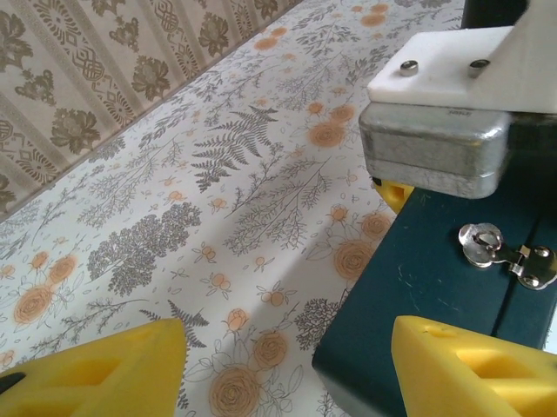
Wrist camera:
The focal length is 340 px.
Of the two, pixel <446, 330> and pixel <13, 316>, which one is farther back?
Pixel <13, 316>.
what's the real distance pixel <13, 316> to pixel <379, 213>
382 mm.
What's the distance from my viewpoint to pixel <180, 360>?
93 mm.
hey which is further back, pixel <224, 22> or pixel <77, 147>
Pixel <224, 22>.
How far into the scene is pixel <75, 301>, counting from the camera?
338 mm.
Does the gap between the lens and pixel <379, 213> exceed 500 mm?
No.
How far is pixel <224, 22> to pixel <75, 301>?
517 mm.
